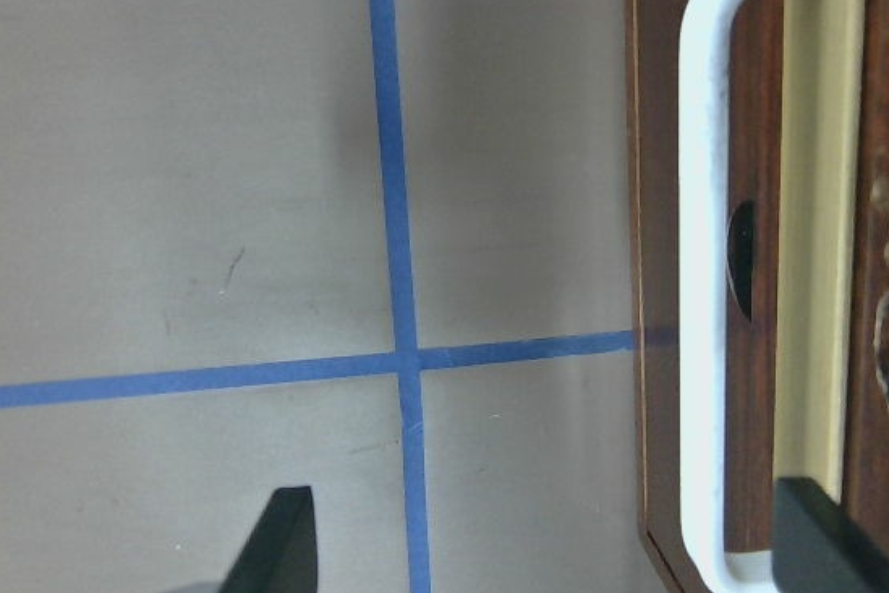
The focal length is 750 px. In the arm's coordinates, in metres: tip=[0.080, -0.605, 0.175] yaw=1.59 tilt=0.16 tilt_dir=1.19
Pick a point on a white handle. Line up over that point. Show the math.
White handle: at (740, 579)
Going straight down, the gripper lands at: (450, 289)
Gap right in the picture ≈ 0.060 m
Gap up in the picture ≈ -0.044 m
Picture right, in the arm's axes = (cos(yaw), sin(yaw)) = (cos(1.59), sin(1.59)) = (-0.019, 1.000)
Picture up, in the arm's axes = (-sin(yaw), cos(yaw)) = (-1.000, -0.019)
Move = gap right × picture right + gap up × picture up = 0.060 × (-0.019, 1.000) + (-0.044) × (-1.000, -0.019) = (0.043, 0.061) m
New position = tip + move = (0.080, -0.605) + (0.043, 0.061) = (0.123, -0.544) m
Distance to move = √(0.043² + 0.061²) = 0.075 m
Already lined up (within 0.02 m)? 0.075 ≥ 0.02, so no
